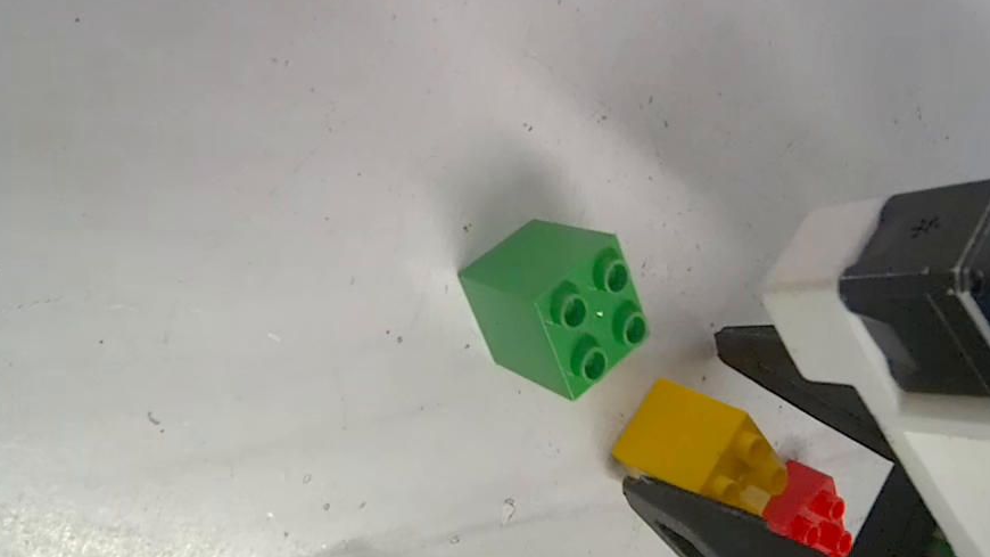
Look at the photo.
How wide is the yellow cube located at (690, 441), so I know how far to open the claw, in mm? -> 29 millimeters
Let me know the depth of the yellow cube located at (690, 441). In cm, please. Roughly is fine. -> 25 centimeters
